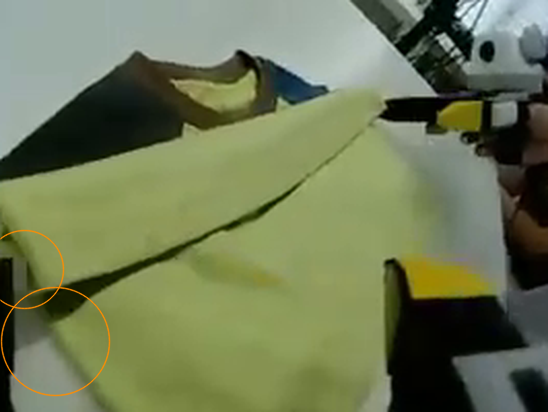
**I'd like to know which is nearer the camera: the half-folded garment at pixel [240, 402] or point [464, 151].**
The half-folded garment at pixel [240, 402]

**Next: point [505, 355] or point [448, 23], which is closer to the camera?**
Point [505, 355]

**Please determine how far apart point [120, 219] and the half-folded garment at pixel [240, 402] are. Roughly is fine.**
0.09 meters

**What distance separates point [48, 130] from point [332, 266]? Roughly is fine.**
0.18 meters

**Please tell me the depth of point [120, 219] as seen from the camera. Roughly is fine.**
0.16 meters

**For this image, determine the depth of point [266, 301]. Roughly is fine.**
0.21 meters

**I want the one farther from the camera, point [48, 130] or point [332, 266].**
Point [332, 266]

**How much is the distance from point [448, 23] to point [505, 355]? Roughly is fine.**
1.10 meters

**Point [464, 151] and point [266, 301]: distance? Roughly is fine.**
0.63 meters

